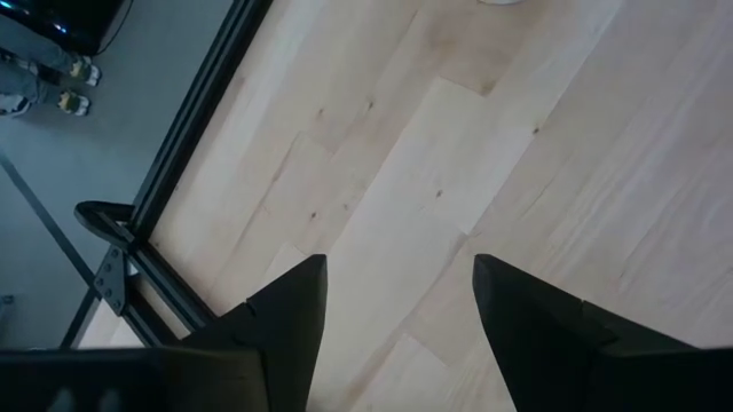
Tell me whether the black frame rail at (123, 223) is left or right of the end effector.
Left.

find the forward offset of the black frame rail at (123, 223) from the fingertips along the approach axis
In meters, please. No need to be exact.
0.30 meters.

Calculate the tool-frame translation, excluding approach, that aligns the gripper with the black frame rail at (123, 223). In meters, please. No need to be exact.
Left: 0.30 meters, down: 0.11 meters.

